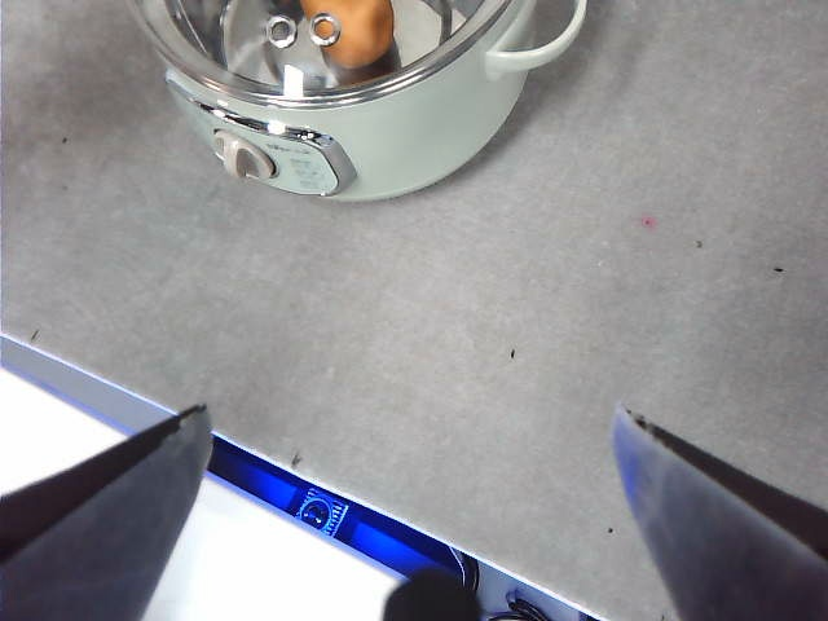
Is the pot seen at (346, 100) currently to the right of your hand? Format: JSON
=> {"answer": false}
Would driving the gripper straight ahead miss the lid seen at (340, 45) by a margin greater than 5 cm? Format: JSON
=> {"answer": true}
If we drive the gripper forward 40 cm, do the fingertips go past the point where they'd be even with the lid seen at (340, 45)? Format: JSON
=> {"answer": true}
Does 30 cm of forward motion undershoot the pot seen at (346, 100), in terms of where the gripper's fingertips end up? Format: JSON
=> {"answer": false}
